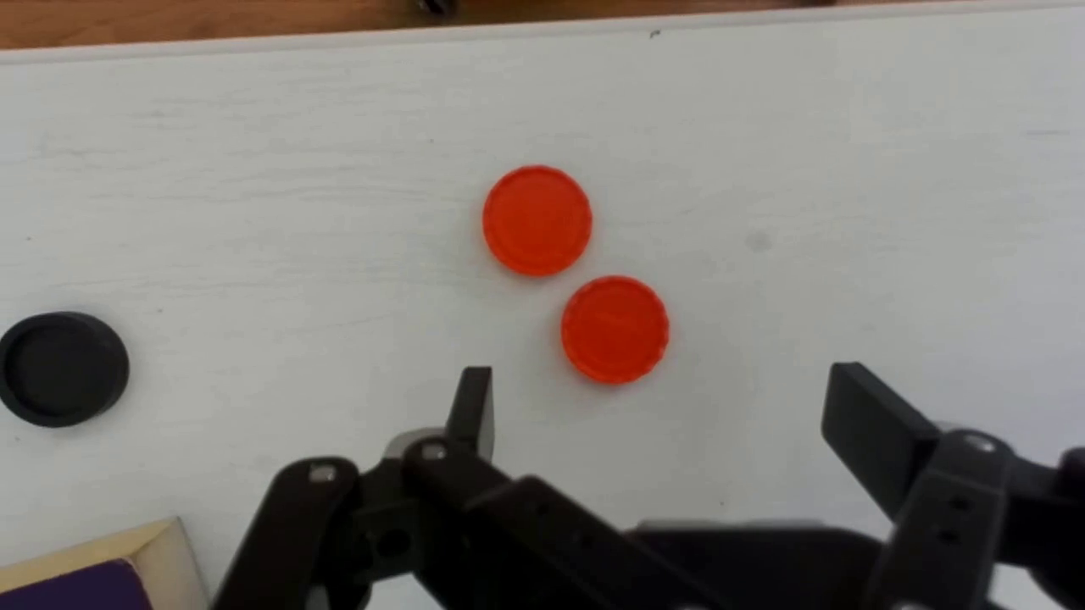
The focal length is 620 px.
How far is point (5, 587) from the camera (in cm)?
15.3
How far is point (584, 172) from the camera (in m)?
0.182
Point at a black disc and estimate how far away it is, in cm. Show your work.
Position in the image: (60, 368)
Edges: (64, 312), (64, 426)
Apparent size = 426 − 312 = 114 px
True size ≈ 3.1 cm
Depth = focal length × true size / apparent size = 620 × 3.1 / 114 = 16.9 cm
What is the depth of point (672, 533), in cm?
9.5
